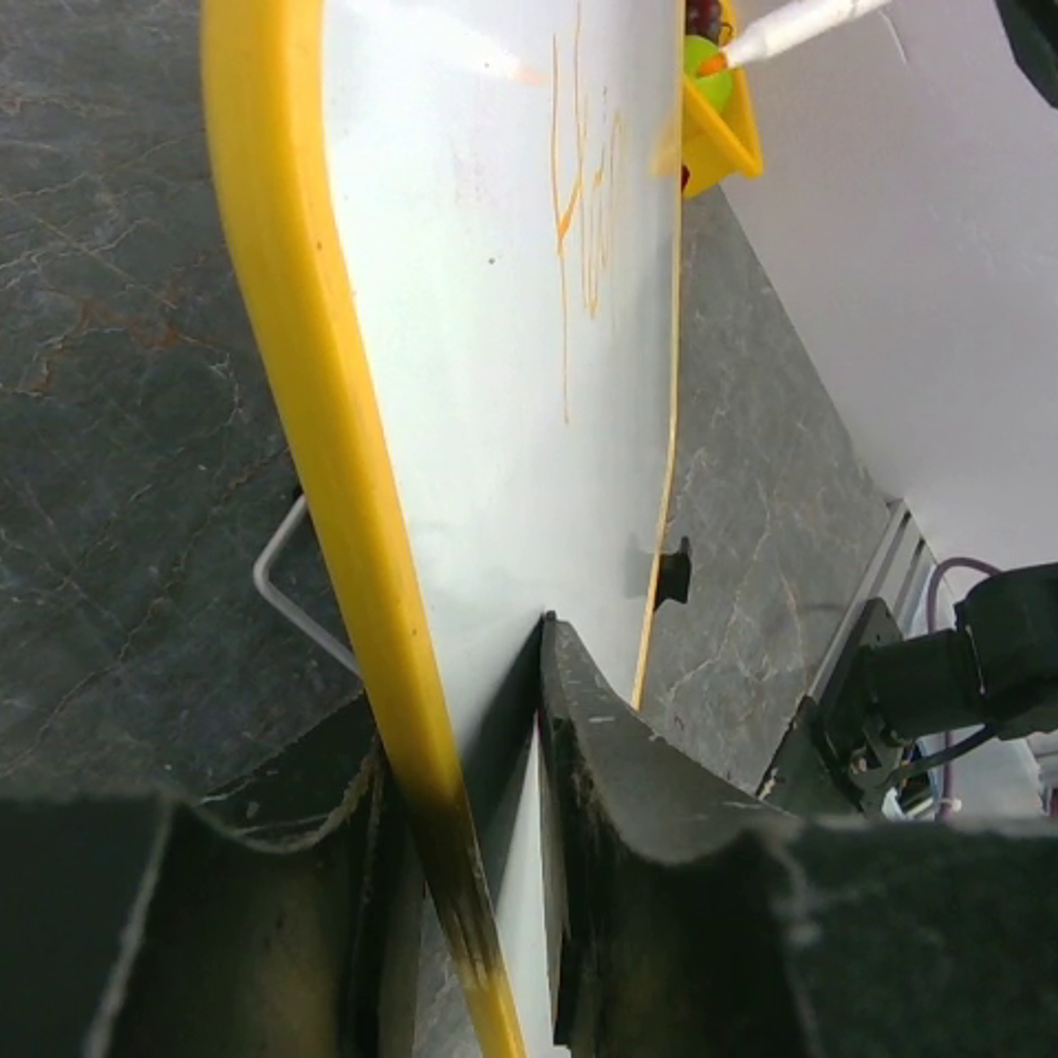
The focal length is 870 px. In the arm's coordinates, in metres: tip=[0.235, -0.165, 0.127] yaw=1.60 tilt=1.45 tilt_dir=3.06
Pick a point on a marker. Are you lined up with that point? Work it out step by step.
Marker: pixel (752, 42)
Going straight down, the gripper lands at: (480, 644)
Error right in the image ≈ 0.023 m
Error up in the image ≈ 0.127 m
Image right, in the arm's axes = (cos(yaw), sin(yaw)) = (cos(1.60), sin(1.60)) = (-0.029, 1.000)
Image up, in the arm's axes = (-sin(yaw), cos(yaw)) = (-1.000, -0.029)
Move = error right * image right + error up * image up = 0.023 * (-0.029, 1.000) + 0.127 * (-1.000, -0.029) = (-0.128, 0.019) m
Target = tip + move = (0.235, -0.165) + (-0.128, 0.019) = (0.107, -0.146) m
Distance to move = sqrt((-0.128)^2 + 0.019^2) = 0.129 m
Lined up (within 0.02 m)? 0.129 >= 0.02, so no
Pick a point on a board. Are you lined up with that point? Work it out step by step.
Board: pixel (448, 175)
Going straight down, the gripper lands at: (480, 644)
Error right in the image ≈ -0.057 m
Error up in the image ≈ 0.016 m
Image right, in the arm's axes = (cos(yaw), sin(yaw)) = (cos(1.60), sin(1.60)) = (-0.029, 1.000)
Image up, in the arm's axes = (-sin(yaw), cos(yaw)) = (-1.000, -0.029)
Move = error right * image right + error up * image up = -0.057 * (-0.029, 1.000) + 0.016 * (-1.000, -0.029) = (-0.014, -0.057) m
Target = tip + move = (0.235, -0.165) + (-0.014, -0.057) = (0.221, -0.222) m
Distance to move = sqrt((-0.014)^2 + (-0.057)^2) = 0.059 m
Lined up (within 0.02 m)? 0.059 >= 0.02, so no
